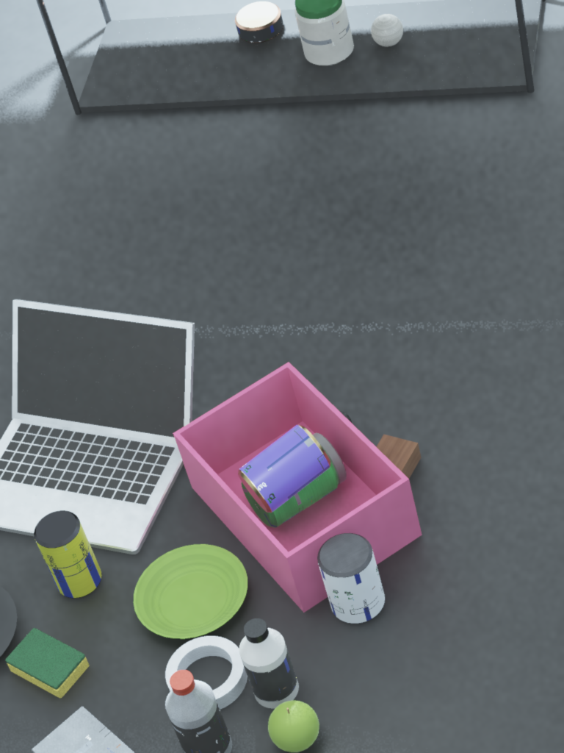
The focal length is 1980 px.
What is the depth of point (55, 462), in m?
2.960
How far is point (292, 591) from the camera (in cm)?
268.3
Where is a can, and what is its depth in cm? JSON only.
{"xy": [351, 578], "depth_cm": 258.7}
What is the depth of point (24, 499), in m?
2.922
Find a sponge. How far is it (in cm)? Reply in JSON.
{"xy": [47, 662], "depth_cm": 268.4}
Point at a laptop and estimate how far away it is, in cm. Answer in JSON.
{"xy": [94, 420], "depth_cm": 298.6}
